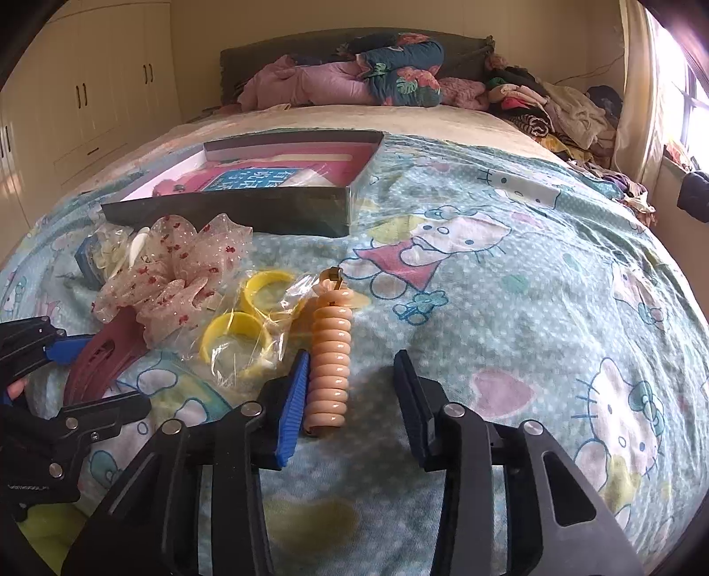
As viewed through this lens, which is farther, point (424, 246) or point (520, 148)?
point (520, 148)

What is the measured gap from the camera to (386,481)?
0.080m

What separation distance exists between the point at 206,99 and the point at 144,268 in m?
2.907

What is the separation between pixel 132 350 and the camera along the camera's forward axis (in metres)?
0.108

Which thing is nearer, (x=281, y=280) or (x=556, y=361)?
(x=556, y=361)

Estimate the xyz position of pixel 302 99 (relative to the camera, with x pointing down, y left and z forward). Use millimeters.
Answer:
(-927, 239, 1069)

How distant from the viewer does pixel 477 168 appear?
10.68 inches

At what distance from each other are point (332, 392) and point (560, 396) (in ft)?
0.350

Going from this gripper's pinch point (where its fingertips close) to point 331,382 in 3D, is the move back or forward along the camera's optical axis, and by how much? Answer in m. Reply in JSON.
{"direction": "back", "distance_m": 0.025}

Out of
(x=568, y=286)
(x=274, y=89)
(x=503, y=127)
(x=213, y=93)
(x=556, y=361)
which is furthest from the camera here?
(x=213, y=93)

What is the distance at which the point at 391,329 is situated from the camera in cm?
12.9

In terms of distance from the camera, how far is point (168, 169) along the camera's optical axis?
0.305 meters

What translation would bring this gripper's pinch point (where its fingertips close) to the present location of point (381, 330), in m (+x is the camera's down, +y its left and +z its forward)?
(-0.017, -0.013, 0.001)

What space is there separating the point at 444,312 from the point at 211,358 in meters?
0.117

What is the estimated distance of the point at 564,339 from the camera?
0.116 metres

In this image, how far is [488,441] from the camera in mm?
61

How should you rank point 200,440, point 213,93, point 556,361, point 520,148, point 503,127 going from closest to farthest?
point 200,440 → point 556,361 → point 520,148 → point 503,127 → point 213,93

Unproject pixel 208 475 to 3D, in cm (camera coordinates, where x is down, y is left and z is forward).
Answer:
(7.3, 5.7, 7.8)

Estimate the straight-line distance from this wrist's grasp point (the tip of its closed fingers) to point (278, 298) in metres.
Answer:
0.054

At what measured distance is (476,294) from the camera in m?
0.138

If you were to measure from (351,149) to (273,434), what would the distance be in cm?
35.8

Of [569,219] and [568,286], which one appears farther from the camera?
[569,219]

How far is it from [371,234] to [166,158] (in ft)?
1.922

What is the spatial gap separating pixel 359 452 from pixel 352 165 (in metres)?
0.310

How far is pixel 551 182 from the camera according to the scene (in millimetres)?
318

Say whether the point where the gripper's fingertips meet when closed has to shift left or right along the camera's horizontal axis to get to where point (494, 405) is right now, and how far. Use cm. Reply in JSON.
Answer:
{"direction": "right", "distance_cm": 5.9}

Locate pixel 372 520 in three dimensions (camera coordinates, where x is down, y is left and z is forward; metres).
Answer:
(0.080, -0.007, 0.070)
